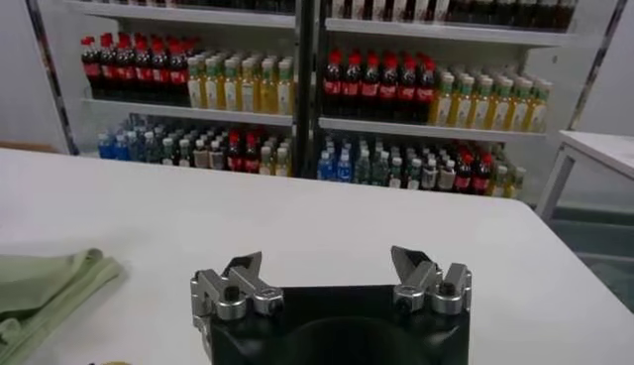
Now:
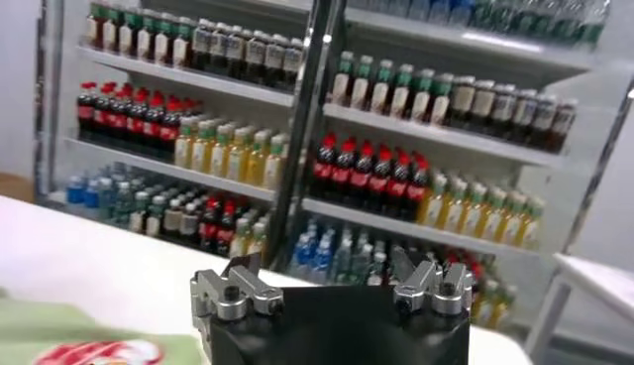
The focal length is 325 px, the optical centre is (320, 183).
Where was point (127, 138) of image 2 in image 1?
[140, 88]
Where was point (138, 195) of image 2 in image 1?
[164, 142]
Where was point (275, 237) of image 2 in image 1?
[298, 158]
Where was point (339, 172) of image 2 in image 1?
[349, 86]
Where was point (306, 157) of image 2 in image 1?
[316, 77]
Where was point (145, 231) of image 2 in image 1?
hidden
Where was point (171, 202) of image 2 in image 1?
[197, 143]
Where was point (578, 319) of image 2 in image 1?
[582, 190]
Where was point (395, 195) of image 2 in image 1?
[406, 100]
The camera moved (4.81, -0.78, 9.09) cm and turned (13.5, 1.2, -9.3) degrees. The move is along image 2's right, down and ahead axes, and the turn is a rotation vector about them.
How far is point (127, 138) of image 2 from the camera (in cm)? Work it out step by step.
Match in image 1: (140, 88)
Lens distortion: small
Corrected for the turn = (140, 88) rotated by (-13.5, -1.2, 9.3) degrees = (151, 139)
Parallax in x = 151 - 127 = 24 px
Pixels from centre = 151 - 320 = -169 px
Depth = (focal length * move right - pixels from centre * move ahead) / parallax = (325 * 4.81 - (-169) * 9.09) / 24 = (1563.25 - (-1536.21)) / 24 = 3099.46 / 24 = 129.1 cm
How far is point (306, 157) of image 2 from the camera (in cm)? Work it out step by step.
Match in image 1: (316, 77)
Lens distortion: small
Corrected for the turn = (316, 77) rotated by (-13.5, -1.2, 9.3) degrees = (320, 157)
Parallax in x = 320 - 306 = 14 px
Pixels from centre = 320 - 320 = 0 px
Depth = (focal length * move right - pixels from centre * move ahead) / parallax = (325 * 4.81 - 0 * 9.09) / 14 = (1563.25 - 0) / 14 = 1563.25 / 14 = 111.7 cm
